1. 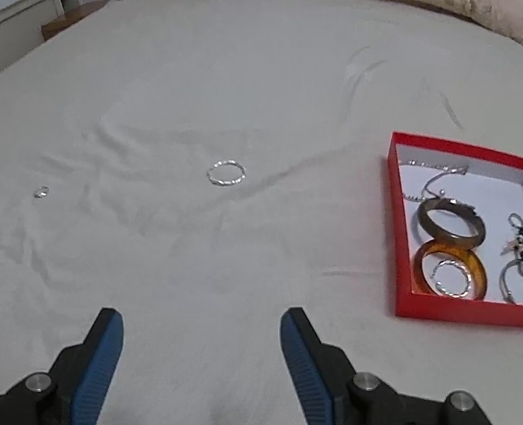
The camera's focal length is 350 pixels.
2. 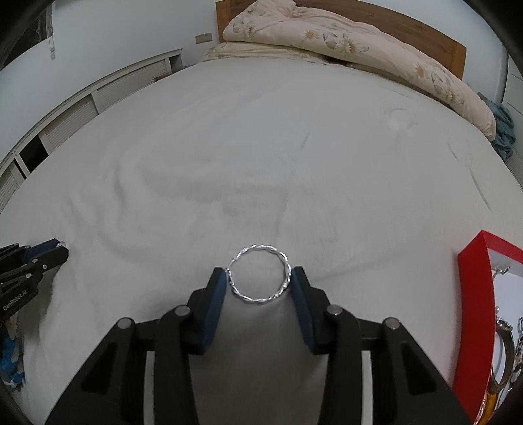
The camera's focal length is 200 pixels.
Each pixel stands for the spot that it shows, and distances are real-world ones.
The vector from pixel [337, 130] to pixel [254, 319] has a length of 10 inches.
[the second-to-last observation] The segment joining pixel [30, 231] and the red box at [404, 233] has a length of 14 inches.
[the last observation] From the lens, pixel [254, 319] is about 4 inches away.
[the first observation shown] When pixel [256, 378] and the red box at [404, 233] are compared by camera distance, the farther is the red box at [404, 233].
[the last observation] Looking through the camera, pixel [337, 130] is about 9 inches away.
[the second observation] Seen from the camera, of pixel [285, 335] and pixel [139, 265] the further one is pixel [139, 265].
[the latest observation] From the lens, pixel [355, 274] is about 5 inches away.
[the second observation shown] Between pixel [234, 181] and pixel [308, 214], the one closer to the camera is pixel [308, 214].
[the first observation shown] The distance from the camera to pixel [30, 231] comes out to 12 inches.
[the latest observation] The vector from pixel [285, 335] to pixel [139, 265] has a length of 4 inches.
